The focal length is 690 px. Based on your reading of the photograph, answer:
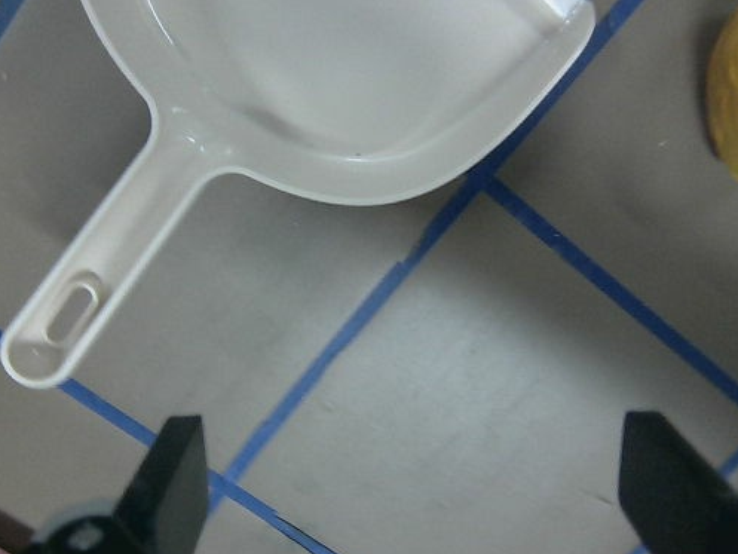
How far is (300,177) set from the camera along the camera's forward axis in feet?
1.138

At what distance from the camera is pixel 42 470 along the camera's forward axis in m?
0.403

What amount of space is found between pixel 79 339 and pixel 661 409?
331 millimetres

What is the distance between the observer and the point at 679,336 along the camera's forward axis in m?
0.399

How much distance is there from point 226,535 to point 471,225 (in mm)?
237

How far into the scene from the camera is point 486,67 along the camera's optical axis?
1.153 feet

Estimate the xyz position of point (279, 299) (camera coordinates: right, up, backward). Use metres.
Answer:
(-0.051, -0.013, -0.389)

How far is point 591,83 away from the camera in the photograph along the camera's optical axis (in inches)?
14.70

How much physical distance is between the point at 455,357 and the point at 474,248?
0.064 meters

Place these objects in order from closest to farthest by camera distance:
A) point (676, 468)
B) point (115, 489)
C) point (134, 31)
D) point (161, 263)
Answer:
point (676, 468), point (134, 31), point (161, 263), point (115, 489)

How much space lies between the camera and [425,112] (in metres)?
0.357

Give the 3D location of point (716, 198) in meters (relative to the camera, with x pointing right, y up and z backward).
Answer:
(0.193, 0.044, -0.386)

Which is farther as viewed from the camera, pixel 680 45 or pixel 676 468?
pixel 680 45

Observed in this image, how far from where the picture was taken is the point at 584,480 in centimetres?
41.3

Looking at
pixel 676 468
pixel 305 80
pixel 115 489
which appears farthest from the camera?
pixel 115 489

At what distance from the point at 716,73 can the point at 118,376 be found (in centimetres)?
35.6

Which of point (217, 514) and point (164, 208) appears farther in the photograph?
point (217, 514)

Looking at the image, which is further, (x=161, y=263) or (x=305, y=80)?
(x=161, y=263)

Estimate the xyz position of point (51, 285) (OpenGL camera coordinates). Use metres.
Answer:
(-0.157, -0.004, -0.336)

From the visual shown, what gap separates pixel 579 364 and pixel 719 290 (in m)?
0.089

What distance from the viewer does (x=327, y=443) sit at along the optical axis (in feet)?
1.331

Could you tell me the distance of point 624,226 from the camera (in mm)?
387

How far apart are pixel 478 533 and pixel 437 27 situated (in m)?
0.292
